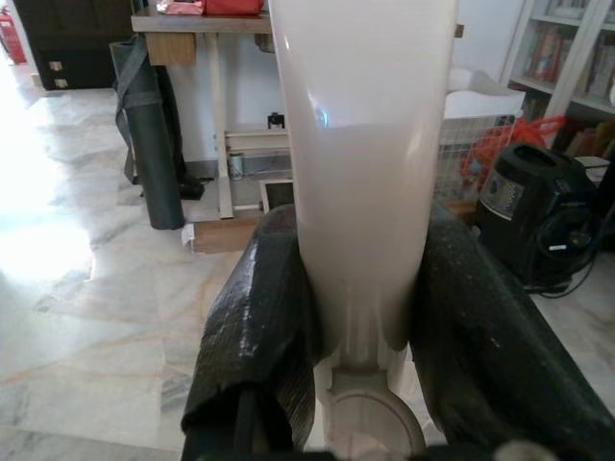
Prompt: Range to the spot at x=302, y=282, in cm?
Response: 6.4

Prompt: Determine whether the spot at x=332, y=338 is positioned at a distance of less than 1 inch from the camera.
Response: No.

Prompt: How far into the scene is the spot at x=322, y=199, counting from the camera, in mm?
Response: 58

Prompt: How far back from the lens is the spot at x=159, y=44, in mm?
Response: 1054

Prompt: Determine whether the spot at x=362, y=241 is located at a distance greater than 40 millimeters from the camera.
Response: Yes.

